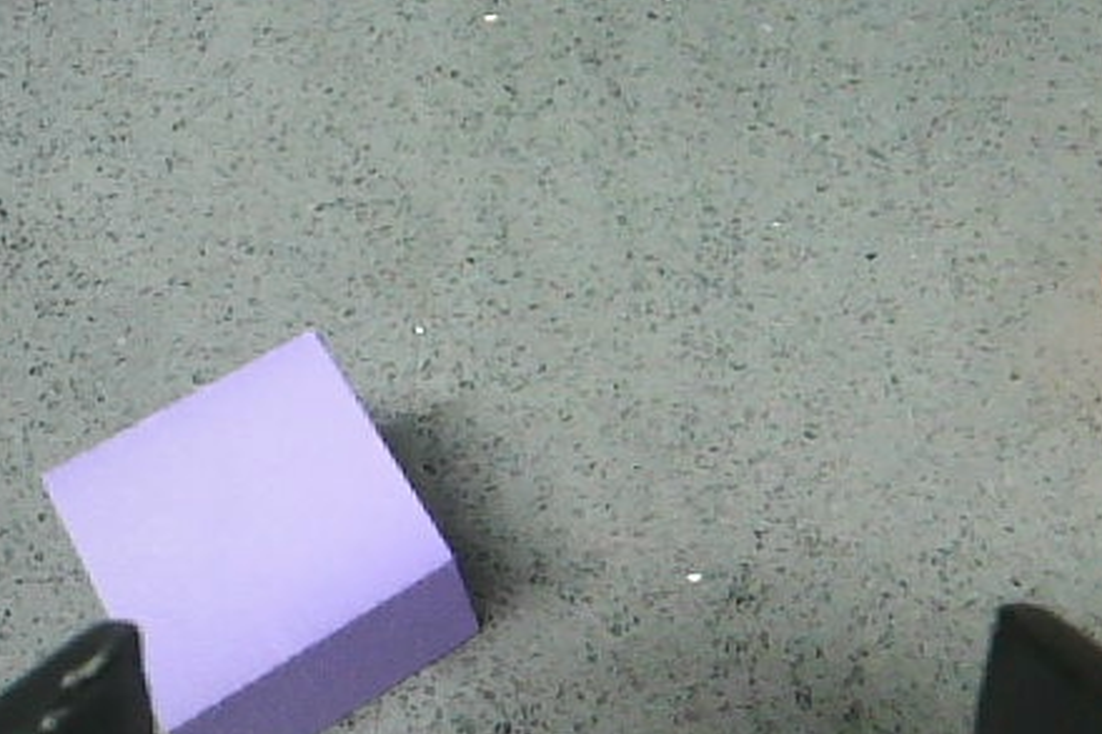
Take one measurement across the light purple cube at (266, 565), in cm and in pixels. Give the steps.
Real span ≈ 7.8 cm
Opposite edges: (178, 404), (346, 712)
Apparent span = √((346 - 178)² + (712 - 404)²) = 351 px
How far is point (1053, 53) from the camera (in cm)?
36.0
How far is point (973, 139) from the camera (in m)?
0.348
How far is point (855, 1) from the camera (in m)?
0.370
